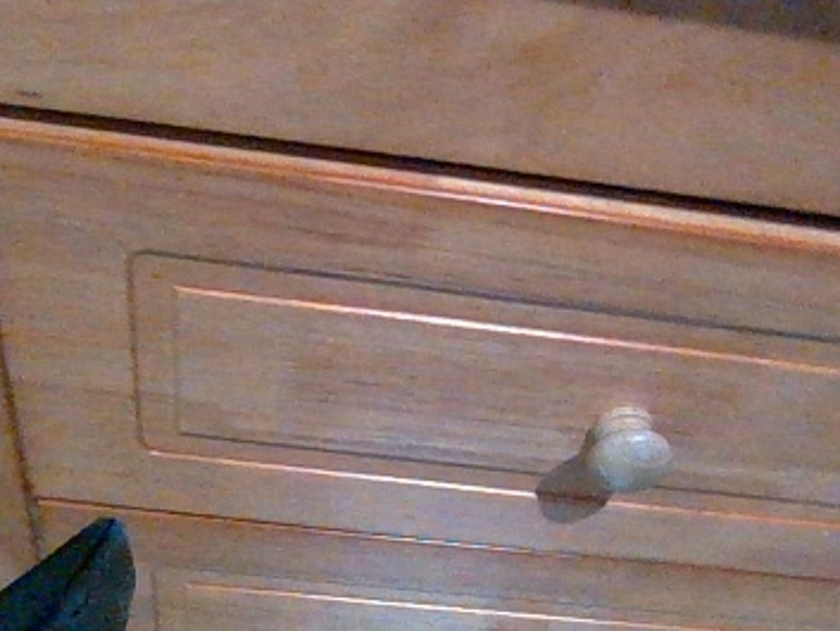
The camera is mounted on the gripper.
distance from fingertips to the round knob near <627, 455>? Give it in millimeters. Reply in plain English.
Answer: That's about 180 mm.
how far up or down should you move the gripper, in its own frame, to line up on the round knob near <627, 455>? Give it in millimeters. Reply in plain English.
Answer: It's 92 mm down.
